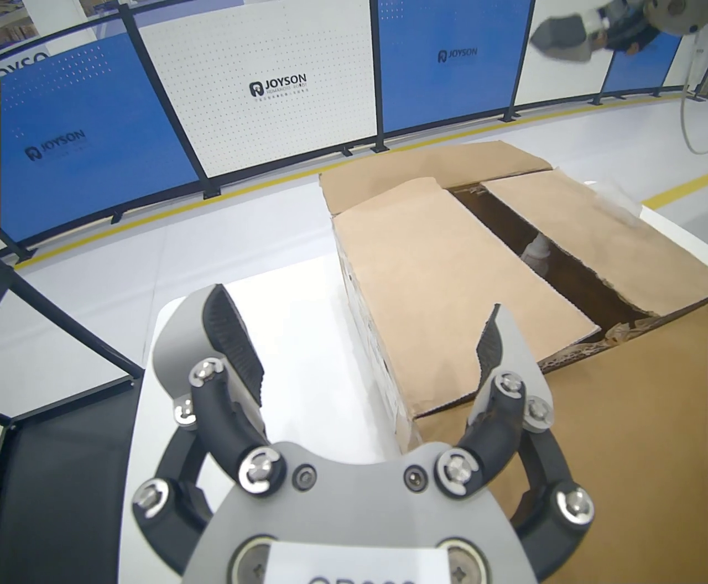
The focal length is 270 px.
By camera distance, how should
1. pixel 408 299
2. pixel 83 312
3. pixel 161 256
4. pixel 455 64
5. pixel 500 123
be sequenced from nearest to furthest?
pixel 408 299, pixel 83 312, pixel 161 256, pixel 455 64, pixel 500 123

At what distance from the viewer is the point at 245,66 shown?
65.41 inches

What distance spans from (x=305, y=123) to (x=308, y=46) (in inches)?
18.92

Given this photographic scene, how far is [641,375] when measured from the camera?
156 millimetres

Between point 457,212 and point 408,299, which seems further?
point 457,212

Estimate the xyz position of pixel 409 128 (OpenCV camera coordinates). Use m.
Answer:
(0.442, -1.470, 2.315)

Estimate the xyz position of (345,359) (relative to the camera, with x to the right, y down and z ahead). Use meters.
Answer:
(-0.018, 0.092, 0.365)

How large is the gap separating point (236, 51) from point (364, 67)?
2.914 ft

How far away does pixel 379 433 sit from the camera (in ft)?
0.984

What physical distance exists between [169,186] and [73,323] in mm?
1999

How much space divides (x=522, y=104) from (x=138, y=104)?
3.217 m

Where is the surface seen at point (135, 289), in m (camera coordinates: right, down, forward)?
(-1.241, -0.018, 1.407)

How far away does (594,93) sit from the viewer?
8.580 feet

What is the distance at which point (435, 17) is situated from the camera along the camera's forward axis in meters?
1.792

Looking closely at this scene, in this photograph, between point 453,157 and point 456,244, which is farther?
point 453,157

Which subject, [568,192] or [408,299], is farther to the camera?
[568,192]

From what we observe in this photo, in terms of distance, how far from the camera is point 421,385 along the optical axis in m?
0.166

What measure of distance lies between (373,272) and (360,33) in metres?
2.338

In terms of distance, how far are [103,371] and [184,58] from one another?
6.046ft

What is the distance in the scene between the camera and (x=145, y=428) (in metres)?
0.321

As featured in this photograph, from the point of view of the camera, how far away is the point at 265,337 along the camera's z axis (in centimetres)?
40.0

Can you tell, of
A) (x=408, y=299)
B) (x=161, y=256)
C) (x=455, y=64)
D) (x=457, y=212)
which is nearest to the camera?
(x=408, y=299)

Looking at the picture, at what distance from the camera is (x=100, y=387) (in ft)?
1.871
